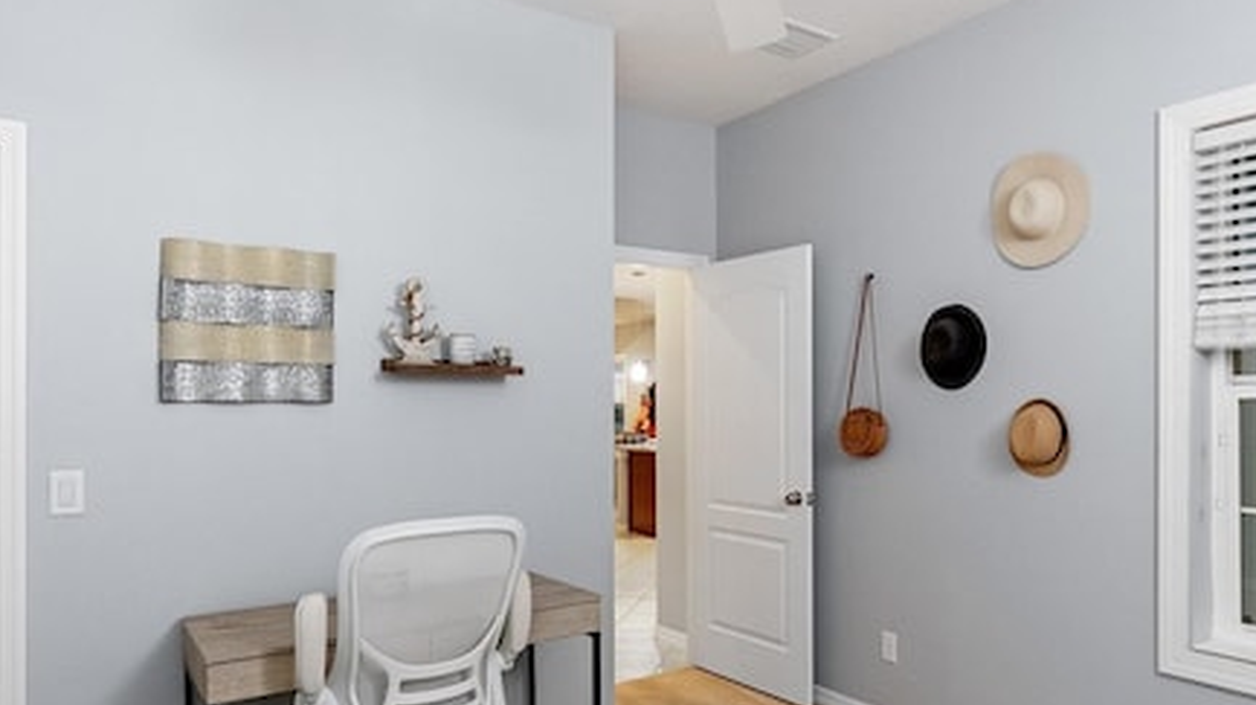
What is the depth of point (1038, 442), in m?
3.094
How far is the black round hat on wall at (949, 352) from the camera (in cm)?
336.9
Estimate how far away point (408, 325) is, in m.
2.924
